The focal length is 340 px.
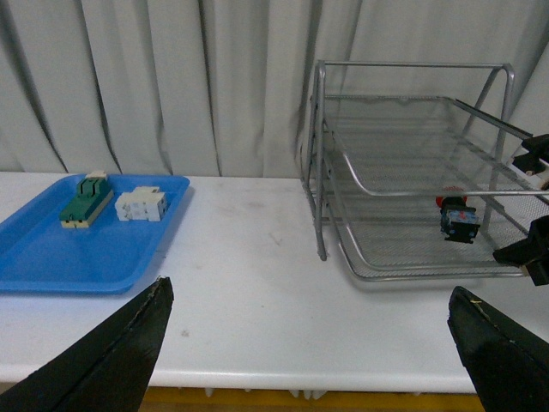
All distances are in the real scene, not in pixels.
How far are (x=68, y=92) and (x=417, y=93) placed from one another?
64.9cm

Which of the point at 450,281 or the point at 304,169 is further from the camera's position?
the point at 304,169

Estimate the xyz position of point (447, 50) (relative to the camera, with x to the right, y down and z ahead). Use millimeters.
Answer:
(302, -281, 593)

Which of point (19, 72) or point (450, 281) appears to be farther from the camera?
point (19, 72)

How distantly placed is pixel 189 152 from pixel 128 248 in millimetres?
249

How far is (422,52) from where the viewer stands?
596 mm

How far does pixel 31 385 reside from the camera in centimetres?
6.2

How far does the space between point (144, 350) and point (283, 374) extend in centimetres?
30.6

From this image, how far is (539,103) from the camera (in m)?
0.612

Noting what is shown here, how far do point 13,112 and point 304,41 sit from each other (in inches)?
22.11

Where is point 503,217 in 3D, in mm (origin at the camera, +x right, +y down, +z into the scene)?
(356, 10, 526)

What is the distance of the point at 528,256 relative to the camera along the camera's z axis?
31.4 centimetres

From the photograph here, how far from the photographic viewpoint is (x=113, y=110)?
64.2 centimetres

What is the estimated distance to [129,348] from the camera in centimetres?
7.7

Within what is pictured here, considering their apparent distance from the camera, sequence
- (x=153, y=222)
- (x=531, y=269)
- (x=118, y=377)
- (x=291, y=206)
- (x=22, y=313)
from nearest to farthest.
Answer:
(x=118, y=377), (x=531, y=269), (x=22, y=313), (x=153, y=222), (x=291, y=206)

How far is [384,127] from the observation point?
680 millimetres

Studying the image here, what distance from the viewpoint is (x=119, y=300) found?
1.452 feet

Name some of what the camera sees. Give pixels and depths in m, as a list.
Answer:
- white block (141, 203): 0.565 m
- green block (85, 200): 0.582 m
